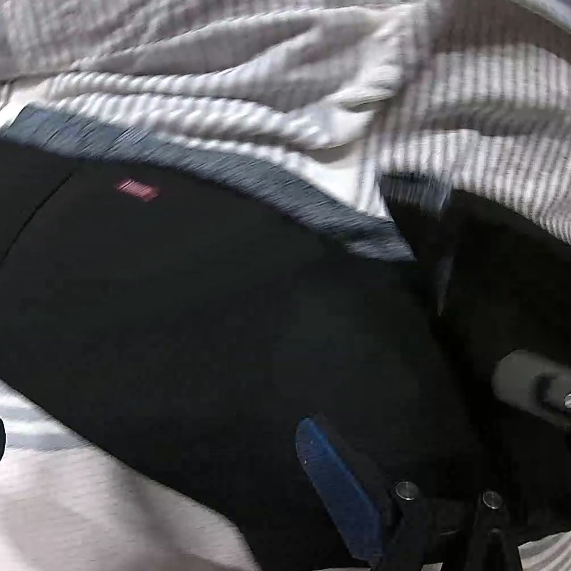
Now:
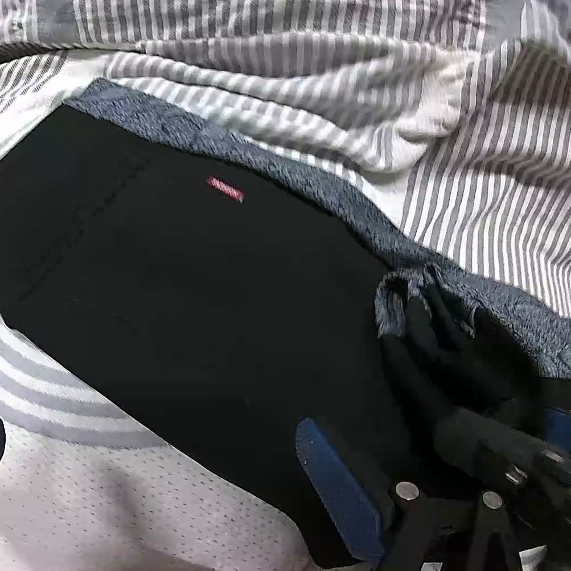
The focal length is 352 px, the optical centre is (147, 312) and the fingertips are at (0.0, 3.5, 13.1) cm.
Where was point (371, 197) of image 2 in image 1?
[313, 176]
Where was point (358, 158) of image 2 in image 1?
[296, 138]
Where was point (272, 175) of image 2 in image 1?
[181, 169]
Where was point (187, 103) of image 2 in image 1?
[119, 114]
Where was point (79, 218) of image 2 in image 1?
[7, 238]
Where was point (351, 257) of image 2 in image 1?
[280, 237]
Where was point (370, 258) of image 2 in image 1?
[305, 236]
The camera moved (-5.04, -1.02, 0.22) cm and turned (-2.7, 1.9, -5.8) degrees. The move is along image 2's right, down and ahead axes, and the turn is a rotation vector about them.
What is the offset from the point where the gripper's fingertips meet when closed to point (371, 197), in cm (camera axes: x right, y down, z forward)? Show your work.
In image 1: (313, 176)
Lens distortion: too large to triangulate
Depth: about 24.3 cm
Right of the camera: about 19.0 cm
Down from the camera: about -9.7 cm
Offset = (right, down, depth) - fingertips = (19.0, -9.7, 24.3) - (0.0, 3.5, 13.1) = (19.0, -13.2, 11.2) cm
If I closed now, would that point be between the fingertips? no
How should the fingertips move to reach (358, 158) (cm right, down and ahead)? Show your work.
In image 1: (296, 138)
Lens distortion: too large to triangulate
Depth: about 24.0 cm
Right of the camera: about 18.0 cm
Down from the camera: about -13.1 cm
Offset = (right, down, depth) - fingertips = (18.0, -13.1, 24.0) - (0.0, 3.5, 13.1) = (18.0, -16.6, 10.9) cm
If I closed now, would that point be between the fingertips? no
